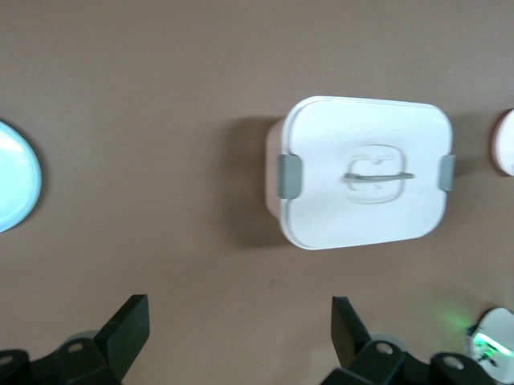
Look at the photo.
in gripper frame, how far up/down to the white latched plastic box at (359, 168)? 76 mm up
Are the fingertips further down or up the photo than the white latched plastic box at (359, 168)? down
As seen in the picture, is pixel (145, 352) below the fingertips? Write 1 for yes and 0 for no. 1
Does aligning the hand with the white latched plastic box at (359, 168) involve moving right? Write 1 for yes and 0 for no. 1
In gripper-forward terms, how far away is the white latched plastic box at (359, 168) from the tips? about 341 mm
